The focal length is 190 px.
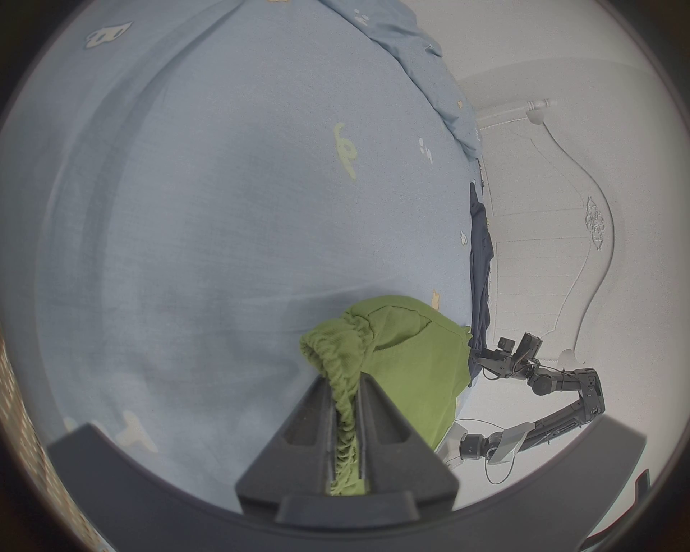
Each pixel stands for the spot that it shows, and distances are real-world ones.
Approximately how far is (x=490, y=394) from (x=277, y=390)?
0.963 meters

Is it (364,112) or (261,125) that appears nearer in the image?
(261,125)

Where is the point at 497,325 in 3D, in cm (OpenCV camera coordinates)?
(72.9, 23.4, 72.2)

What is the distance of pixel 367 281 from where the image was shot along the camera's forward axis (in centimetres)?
14.8

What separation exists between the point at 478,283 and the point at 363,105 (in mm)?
522

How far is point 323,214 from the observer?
12.0 cm

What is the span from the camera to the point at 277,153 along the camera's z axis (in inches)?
3.76

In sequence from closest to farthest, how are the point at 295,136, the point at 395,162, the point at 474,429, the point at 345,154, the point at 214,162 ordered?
the point at 214,162, the point at 295,136, the point at 345,154, the point at 395,162, the point at 474,429

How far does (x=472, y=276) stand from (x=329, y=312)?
0.505 metres

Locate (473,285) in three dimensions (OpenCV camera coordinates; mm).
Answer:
(361, 26, 460)

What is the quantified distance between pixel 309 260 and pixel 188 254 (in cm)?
6.6

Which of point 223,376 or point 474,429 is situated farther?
point 474,429

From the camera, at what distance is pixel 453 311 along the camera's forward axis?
0.323 metres

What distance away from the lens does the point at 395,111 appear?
197 mm

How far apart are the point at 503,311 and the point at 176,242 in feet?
3.463

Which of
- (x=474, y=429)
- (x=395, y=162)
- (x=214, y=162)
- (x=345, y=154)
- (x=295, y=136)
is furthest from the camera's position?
(x=474, y=429)

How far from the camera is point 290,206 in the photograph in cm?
10.3

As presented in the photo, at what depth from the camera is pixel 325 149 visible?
12.0 centimetres

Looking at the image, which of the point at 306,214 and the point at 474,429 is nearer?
the point at 306,214

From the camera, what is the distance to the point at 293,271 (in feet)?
0.344

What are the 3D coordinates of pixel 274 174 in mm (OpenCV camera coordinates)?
(-40, -58, 95)

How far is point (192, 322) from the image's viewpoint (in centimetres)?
6.8

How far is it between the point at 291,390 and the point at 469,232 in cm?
53.4
